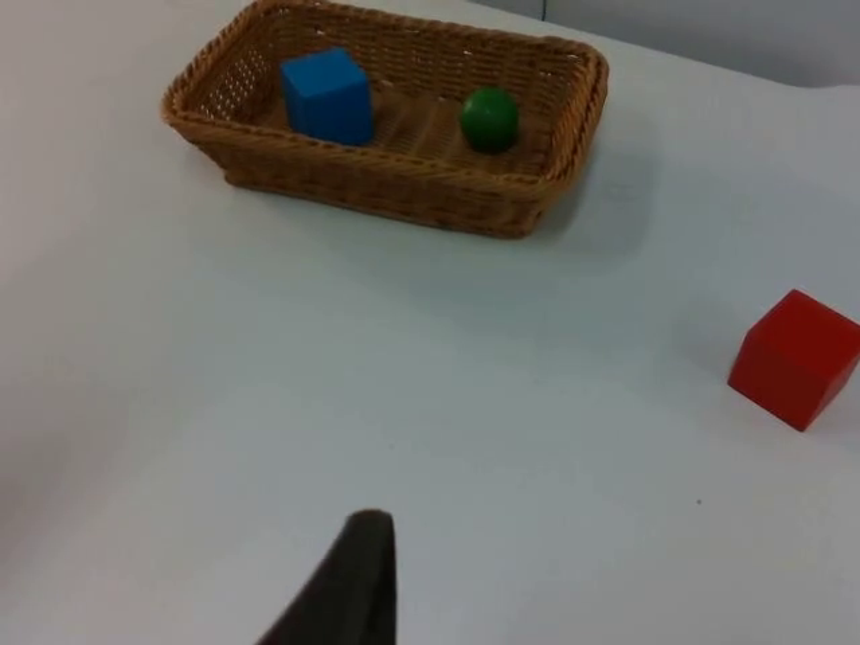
> An arrow in the image starts at the green ball and ends at the red cube at 798,356. Ignoring vertical movement, which way does it point, right or left?
right
> One person says the green ball is left of the red cube at 798,356 in the camera view; another says right. Which word did the correct person use: left or right?
left
> If a gradient fades the image to black at its top edge, which of the blue cube at 327,88 or the red cube at 798,356 would be dimmed more?
the blue cube
> If you index the photo as a matrix with rows counted from the top, does the blue cube at 327,88 sit in an earlier row than the red cube at 798,356?
yes
